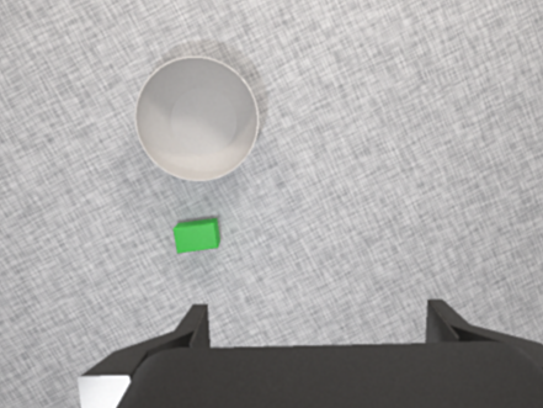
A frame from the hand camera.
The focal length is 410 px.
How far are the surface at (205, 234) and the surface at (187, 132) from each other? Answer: approx. 13 centimeters
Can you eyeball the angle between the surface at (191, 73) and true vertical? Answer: approx. 32 deg
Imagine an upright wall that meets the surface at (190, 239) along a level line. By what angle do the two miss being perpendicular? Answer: approx. 0 deg
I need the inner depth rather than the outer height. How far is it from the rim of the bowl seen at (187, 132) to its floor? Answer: approx. 6 centimeters
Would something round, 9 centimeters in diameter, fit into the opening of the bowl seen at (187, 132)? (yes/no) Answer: yes
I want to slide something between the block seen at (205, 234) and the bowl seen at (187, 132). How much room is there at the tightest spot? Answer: approx. 6 centimeters
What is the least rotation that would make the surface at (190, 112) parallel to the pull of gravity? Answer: approx. 90 deg
